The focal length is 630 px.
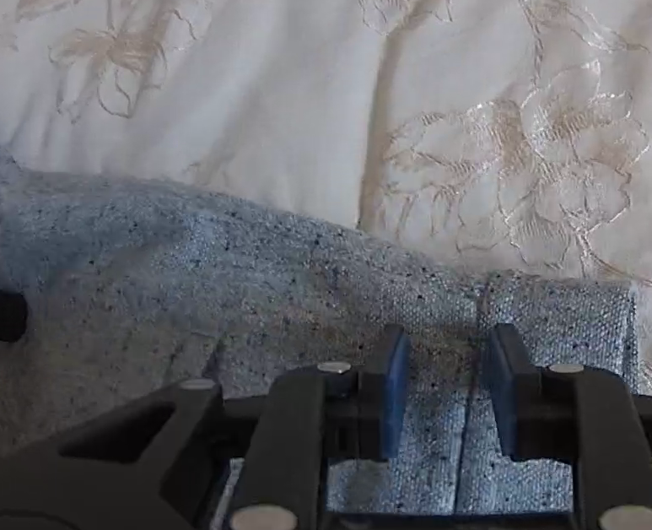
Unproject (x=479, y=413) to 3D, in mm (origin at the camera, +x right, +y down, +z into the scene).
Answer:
(36, 37, 146)

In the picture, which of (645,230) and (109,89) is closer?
(645,230)

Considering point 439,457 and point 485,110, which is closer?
point 439,457

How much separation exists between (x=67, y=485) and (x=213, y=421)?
0.03 metres

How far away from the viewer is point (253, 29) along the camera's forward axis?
241 millimetres

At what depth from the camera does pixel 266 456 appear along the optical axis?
0.08 metres

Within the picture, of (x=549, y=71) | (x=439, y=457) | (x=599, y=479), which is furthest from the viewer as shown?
(x=549, y=71)

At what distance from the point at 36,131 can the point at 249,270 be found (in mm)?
143

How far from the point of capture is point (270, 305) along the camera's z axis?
0.557ft

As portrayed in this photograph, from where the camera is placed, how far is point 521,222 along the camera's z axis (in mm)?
183

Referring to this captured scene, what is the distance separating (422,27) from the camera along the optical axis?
0.22 meters

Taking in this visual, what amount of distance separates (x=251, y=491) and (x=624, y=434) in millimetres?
48

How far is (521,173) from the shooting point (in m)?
0.19

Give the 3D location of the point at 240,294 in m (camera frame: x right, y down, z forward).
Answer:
(-0.024, 0.008, 0.173)

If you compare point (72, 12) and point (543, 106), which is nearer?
point (543, 106)

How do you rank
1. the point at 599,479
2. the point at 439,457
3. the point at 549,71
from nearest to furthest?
the point at 599,479 < the point at 439,457 < the point at 549,71

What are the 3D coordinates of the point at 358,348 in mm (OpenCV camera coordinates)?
(8, 22, 159)

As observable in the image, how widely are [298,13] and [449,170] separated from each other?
0.321ft

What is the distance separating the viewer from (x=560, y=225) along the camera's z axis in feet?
0.59

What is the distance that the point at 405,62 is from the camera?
218mm

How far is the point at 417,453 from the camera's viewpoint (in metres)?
0.15

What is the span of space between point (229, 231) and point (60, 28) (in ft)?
0.57
